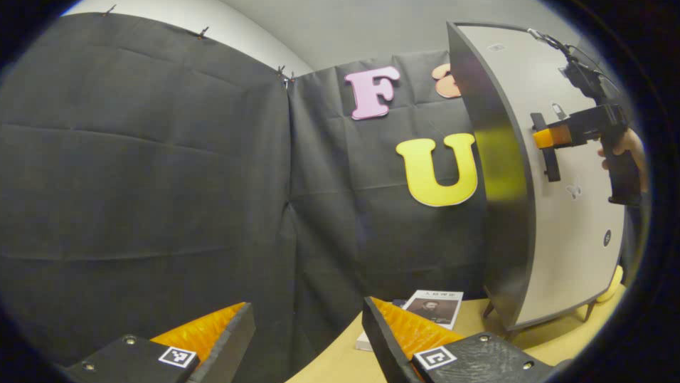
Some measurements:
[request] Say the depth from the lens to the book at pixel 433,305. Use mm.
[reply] ~557 mm
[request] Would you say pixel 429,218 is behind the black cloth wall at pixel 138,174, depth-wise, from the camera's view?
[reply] yes
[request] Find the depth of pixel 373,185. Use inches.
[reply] ~38.1 in
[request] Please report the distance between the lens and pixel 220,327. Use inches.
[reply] ~3.6 in
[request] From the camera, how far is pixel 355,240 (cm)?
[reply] ~96.4 cm
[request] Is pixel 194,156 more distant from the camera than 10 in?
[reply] yes
